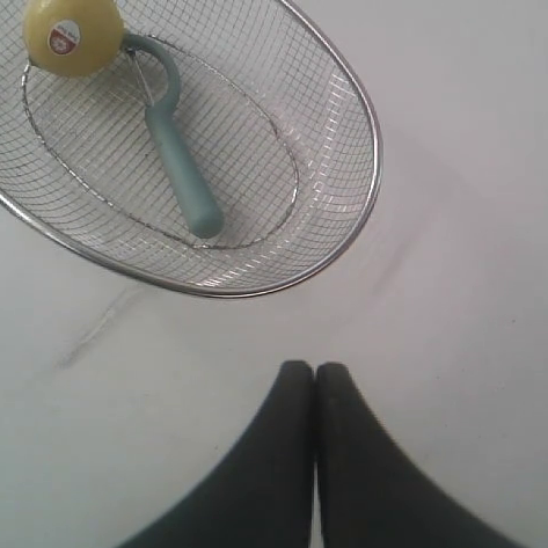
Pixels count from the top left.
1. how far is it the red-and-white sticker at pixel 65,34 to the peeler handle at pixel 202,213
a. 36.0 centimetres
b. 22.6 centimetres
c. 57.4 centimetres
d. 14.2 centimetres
d.
